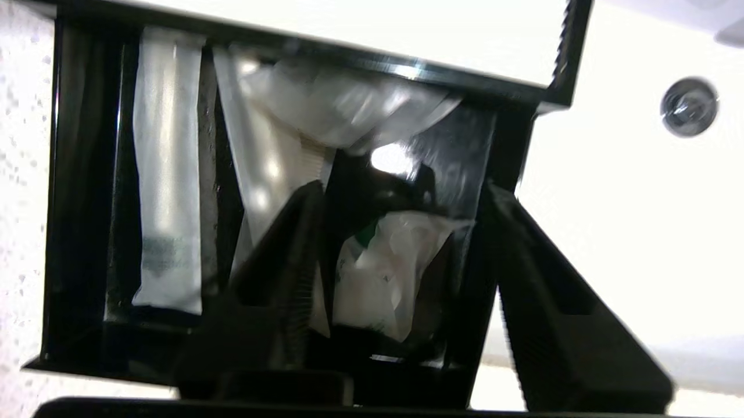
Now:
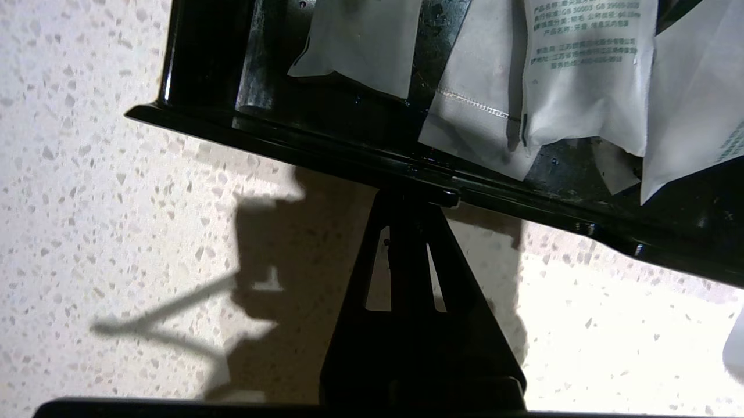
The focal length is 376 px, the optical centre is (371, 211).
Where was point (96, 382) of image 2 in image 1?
out of view
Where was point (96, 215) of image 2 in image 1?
[1, 307]
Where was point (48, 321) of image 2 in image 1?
out of view
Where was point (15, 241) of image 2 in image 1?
out of view
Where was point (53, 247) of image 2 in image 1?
out of view
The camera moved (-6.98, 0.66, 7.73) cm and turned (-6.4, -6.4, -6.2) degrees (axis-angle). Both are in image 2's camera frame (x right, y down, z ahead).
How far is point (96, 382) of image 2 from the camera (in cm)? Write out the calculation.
Match in image 1: out of view, so can't triangulate
Depth ≈ 17.8 cm
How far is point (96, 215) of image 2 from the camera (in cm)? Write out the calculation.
Match in image 1: (1, 307)
Lens distortion: small
Corrected for the turn = (1, 307) rotated by (6.4, 6.4, 6.2) degrees = (75, 223)
Disparity in x = 75 - 96 = -21 px
Pixels from centre = 75 - 371 = -296 px
Depth = (focal length * move right - pixels from centre * move ahead) / disparity = (376 * (-6.98) - (-296) * 7.73) / (-21) = (-2624.48 - (-2288.08)) / (-21) = -336.4 / (-21) = 16.0 cm
